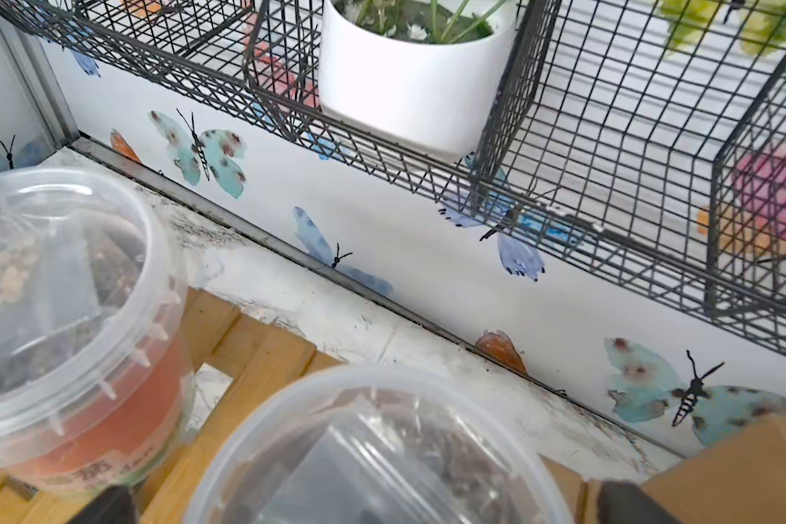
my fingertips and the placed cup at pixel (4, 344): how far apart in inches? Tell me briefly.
3.1 in, roughly.

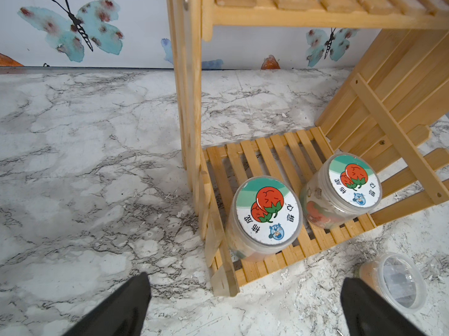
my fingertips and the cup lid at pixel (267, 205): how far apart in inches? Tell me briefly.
5.7 in, roughly.

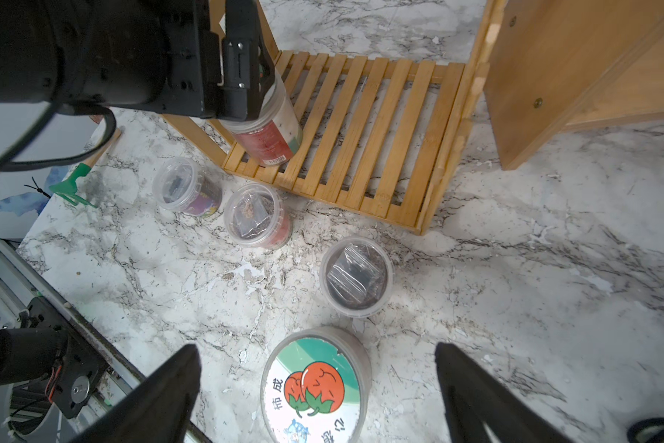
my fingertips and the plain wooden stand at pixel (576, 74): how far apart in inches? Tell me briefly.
10.3 in, roughly.

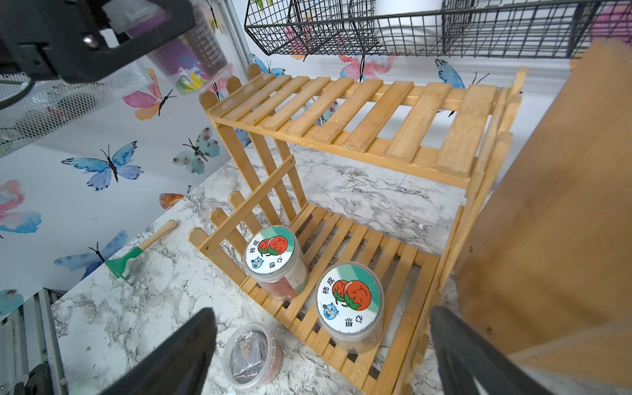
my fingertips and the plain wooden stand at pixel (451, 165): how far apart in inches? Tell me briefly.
4.4 in, roughly.

